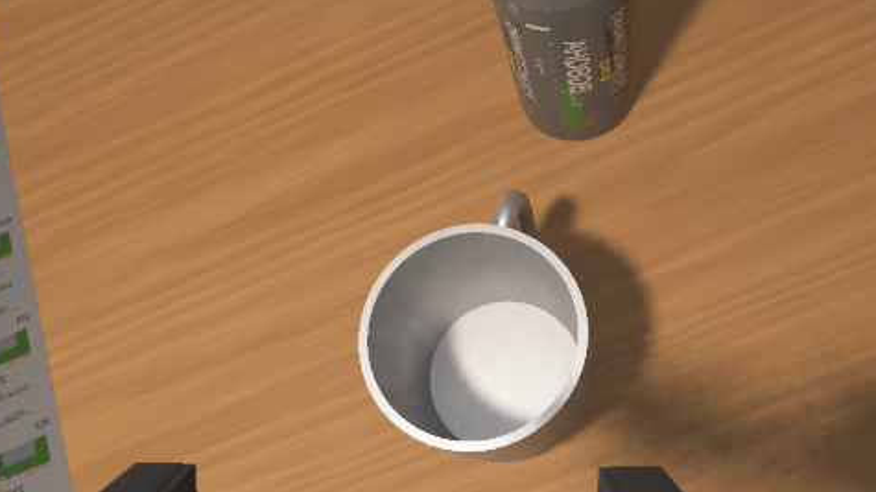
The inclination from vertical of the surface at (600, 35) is 0 deg.
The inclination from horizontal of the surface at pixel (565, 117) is 90 deg.
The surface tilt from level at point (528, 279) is 87 deg.
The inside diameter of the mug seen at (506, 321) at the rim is 8 cm.
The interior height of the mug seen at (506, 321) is 9 cm.
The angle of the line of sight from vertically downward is 23 deg.
